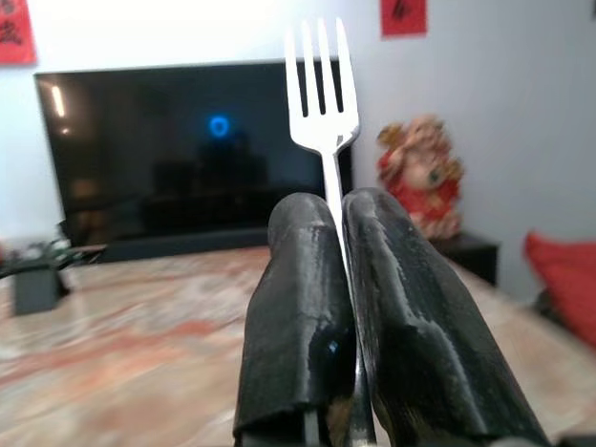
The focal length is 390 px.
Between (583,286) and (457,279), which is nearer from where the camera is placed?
(457,279)

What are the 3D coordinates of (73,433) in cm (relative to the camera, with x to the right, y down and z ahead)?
(-19.8, 18.5, 33.5)

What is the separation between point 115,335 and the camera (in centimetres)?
51.0

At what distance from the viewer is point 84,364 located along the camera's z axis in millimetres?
445

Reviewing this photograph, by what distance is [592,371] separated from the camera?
362mm

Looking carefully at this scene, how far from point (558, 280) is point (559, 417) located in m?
0.66

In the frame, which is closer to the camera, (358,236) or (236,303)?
(358,236)

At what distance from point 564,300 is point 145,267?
35.91 inches

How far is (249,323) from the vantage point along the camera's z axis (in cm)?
7.0

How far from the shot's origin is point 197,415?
1.123ft

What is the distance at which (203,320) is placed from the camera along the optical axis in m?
0.53

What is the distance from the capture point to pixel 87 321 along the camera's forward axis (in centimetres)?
56.2

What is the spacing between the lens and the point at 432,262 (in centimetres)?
6.6

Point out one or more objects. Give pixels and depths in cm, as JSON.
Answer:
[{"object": "fork", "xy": [323, 131], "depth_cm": 12.2}]

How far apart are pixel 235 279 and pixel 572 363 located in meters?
0.50

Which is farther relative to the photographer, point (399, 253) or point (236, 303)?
point (236, 303)

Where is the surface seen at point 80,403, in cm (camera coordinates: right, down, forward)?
(-21.4, 17.7, 37.4)
